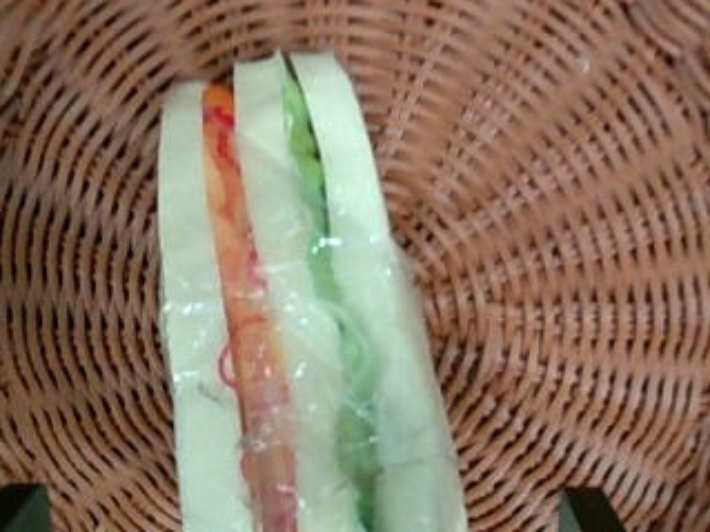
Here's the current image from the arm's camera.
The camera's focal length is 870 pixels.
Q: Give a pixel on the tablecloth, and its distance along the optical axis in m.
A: not in this picture
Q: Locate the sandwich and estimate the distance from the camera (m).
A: [306, 446], 0.16 meters
